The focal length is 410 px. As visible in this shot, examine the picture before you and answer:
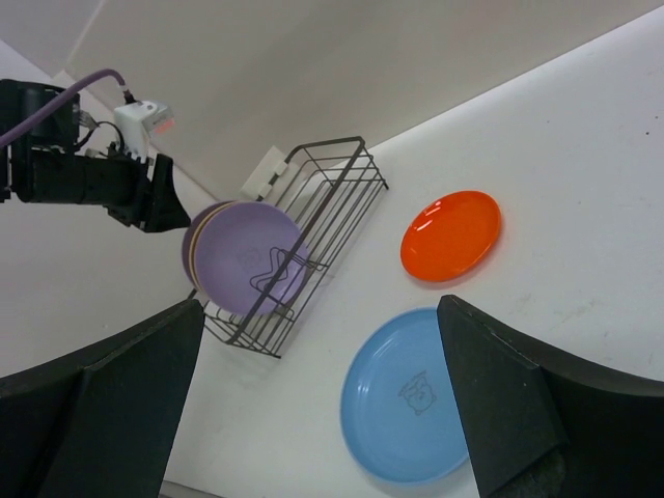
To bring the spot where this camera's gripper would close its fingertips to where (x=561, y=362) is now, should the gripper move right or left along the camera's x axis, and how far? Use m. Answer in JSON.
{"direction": "right", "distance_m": 0.052}

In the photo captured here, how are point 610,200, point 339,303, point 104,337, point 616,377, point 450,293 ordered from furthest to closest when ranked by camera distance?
1. point 104,337
2. point 339,303
3. point 450,293
4. point 610,200
5. point 616,377

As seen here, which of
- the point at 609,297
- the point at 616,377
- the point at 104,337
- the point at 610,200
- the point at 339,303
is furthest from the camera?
the point at 104,337

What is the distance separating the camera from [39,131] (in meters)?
0.400

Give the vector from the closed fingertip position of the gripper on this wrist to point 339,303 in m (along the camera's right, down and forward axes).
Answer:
(0.014, 0.062, 0.502)

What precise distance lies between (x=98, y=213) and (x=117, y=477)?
0.978 meters

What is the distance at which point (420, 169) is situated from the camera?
0.715 m

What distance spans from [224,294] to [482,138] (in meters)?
0.489

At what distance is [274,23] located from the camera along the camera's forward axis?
71.9cm

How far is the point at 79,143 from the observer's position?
0.432m

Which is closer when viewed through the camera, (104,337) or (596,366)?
(596,366)

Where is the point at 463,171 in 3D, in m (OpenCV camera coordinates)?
(0.200, -0.125, 0.634)

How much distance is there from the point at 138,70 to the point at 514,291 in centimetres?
88.0

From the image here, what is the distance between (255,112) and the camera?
2.932ft

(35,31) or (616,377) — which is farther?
(35,31)

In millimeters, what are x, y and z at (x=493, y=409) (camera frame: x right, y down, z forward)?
(38, 38, 98)

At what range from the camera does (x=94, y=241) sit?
2.983 feet

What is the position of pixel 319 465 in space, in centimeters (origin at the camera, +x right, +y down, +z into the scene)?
(-1.8, 26.1, 49.8)

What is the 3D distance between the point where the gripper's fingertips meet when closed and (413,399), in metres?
0.353

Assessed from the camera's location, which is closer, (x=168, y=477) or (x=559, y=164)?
(x=559, y=164)

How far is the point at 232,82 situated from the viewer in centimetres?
84.6

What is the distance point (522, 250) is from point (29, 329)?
87.4 centimetres

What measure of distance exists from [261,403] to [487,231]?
1.374 feet

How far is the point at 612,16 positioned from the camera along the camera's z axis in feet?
1.901

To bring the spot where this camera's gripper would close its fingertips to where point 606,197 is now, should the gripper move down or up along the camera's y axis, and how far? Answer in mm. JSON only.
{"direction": "up", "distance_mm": 80}

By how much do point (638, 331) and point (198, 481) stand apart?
0.619 meters

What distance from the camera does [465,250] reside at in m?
0.532
